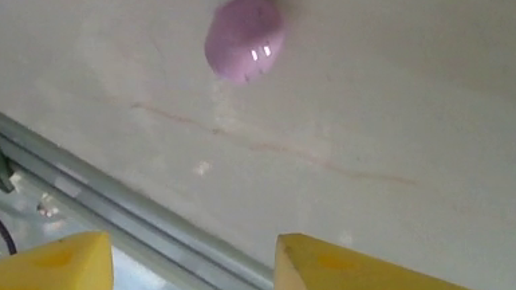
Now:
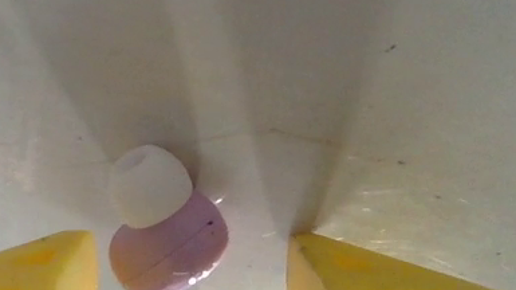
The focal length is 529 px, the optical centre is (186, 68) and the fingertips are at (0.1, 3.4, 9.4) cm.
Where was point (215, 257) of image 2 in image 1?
[268, 34]
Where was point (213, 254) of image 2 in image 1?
[267, 32]
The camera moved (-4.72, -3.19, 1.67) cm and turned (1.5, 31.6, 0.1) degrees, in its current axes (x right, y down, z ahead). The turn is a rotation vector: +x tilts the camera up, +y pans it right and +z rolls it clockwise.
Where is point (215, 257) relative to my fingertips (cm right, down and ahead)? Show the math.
Same point in image 1: (268, 34)
Lens distortion: small
Corrected for the turn = (268, 34) rotated by (-1.5, -31.6, -0.1) degrees = (-36, 46)
Shift in x = -36 - 215 = -251 px
Pixels from centre = -36 - 186 = -222 px
Depth = (focal length × move right - pixels from centre × move ahead) / shift = (529 × (-4.72) - (-222) × 1.67) / (-251) = (-2496.88 - (-370.74)) / (-251) = -2126.14 / (-251) = 8.5 cm
Right of the camera = (x - centre x) × depth / focal length = (215 - 186) × 8.5 / 529 = 0.5 cm
Down from the camera = (y - centre y) × depth / focal length = (257 - 68) × 8.5 / 529 = 3.0 cm
From the fingertips = (right, down, depth) - fingertips = (0.5, 3.0, 8.5) - (0.1, 3.4, 9.4) = (0.4, -0.4, -0.9) cm
Would the fingertips close on that exact spot? yes
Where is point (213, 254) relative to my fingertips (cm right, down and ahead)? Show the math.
Same point in image 1: (267, 32)
Lens distortion: small
Corrected for the turn = (267, 32) rotated by (-1.5, -31.6, -0.1) degrees = (-37, 44)
Shift in x = -37 - 213 = -250 px
Pixels from centre = -37 - 186 = -223 px
Depth = (focal length × move right - pixels from centre × move ahead) / shift = (529 × (-4.72) - (-223) × 1.67) / (-250) = (-2496.88 - (-372.41)) / (-250) = -2124.47 / (-250) = 8.5 cm
Right of the camera = (x - centre x) × depth / focal length = (213 - 186) × 8.5 / 529 = 0.4 cm
Down from the camera = (y - centre y) × depth / focal length = (254 - 68) × 8.5 / 529 = 3.0 cm
From the fingertips = (right, down, depth) - fingertips = (0.4, 3.0, 8.5) - (0.1, 3.4, 9.4) = (0.3, -0.4, -0.9) cm
Would the fingertips close on that exact spot? yes
